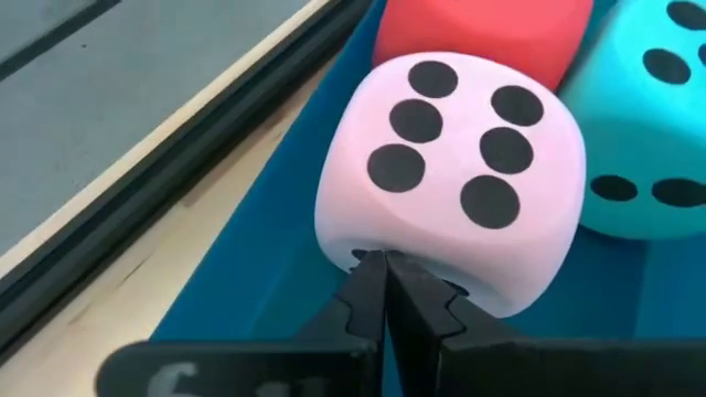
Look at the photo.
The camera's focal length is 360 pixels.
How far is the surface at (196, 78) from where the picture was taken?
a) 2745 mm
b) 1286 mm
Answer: b) 1286 mm
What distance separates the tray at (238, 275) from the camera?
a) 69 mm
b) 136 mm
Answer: b) 136 mm
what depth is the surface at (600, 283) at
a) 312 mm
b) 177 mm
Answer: b) 177 mm
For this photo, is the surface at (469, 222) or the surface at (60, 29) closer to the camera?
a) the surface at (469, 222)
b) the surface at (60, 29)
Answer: a) the surface at (469, 222)
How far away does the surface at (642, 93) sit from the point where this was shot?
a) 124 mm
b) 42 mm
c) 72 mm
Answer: a) 124 mm
